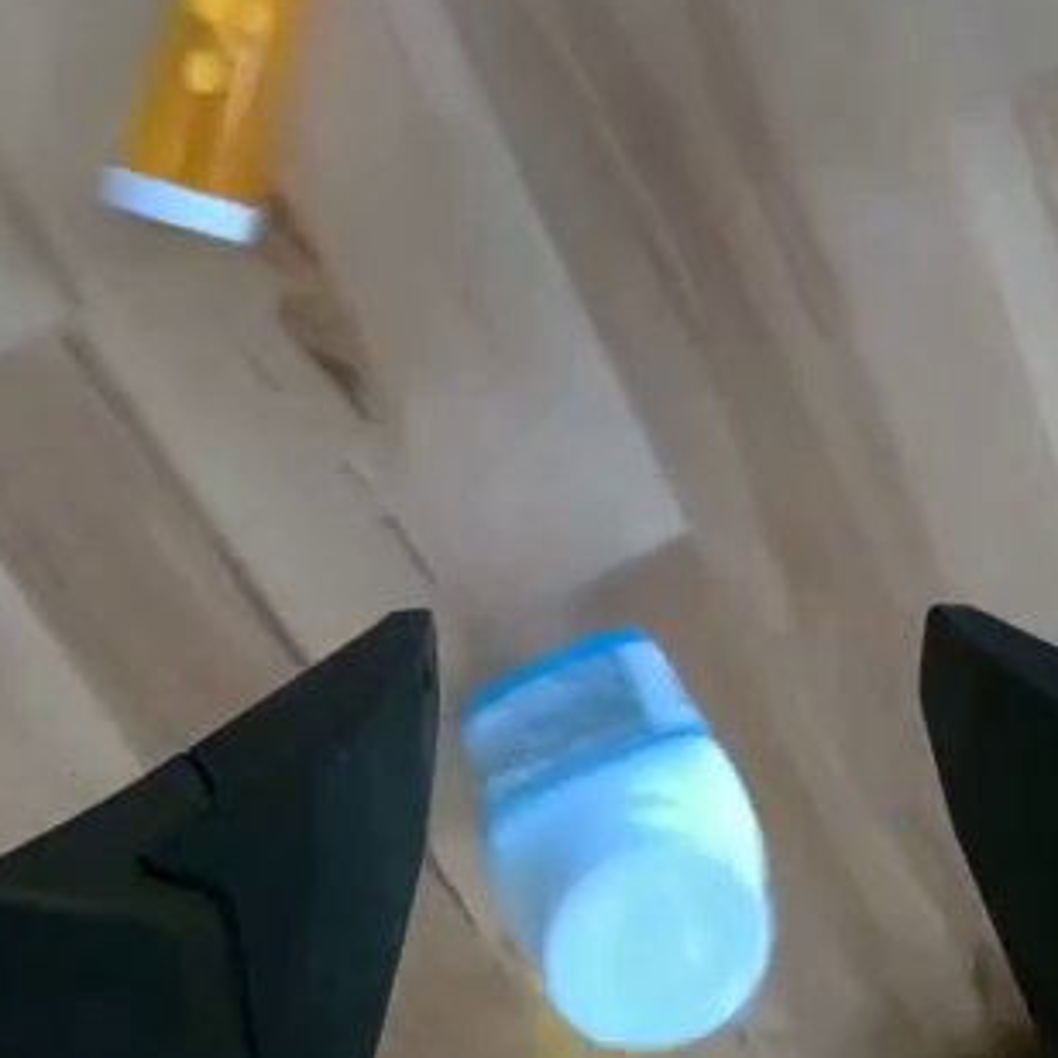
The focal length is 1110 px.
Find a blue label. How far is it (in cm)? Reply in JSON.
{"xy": [623, 839], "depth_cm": 18.0}
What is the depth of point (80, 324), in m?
0.225
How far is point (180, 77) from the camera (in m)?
0.202
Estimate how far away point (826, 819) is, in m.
0.286
